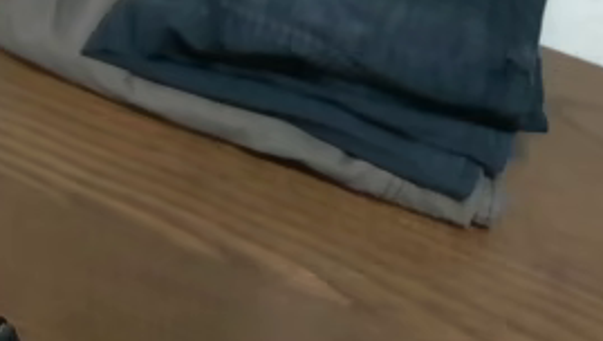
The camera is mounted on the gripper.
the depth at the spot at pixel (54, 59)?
approximately 39.6 centimeters

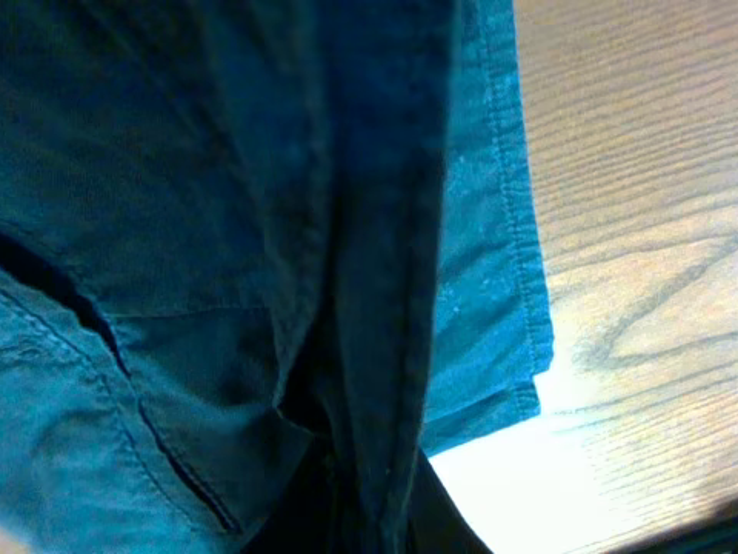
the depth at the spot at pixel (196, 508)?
approximately 25.4 centimeters

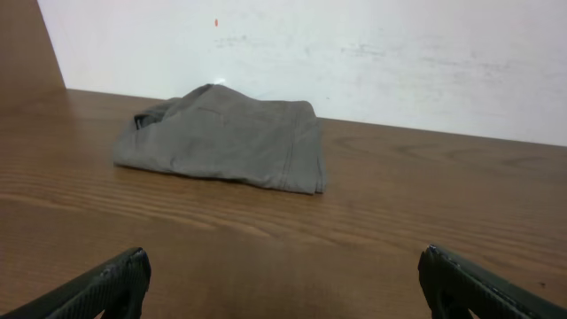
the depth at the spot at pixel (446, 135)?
approximately 58.9 centimeters

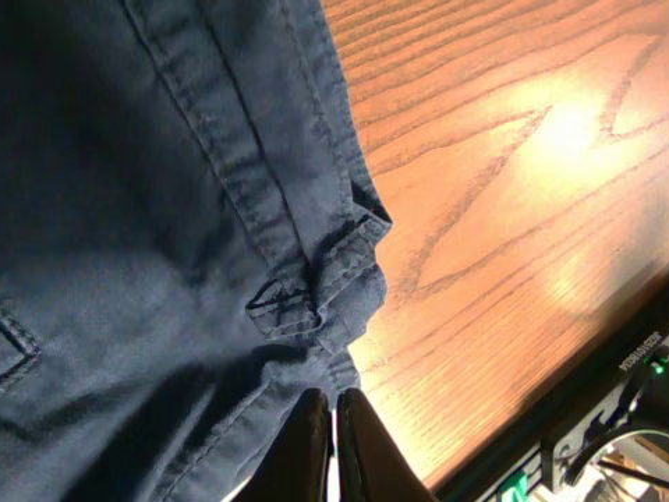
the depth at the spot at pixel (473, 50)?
approximately 17.0 centimeters

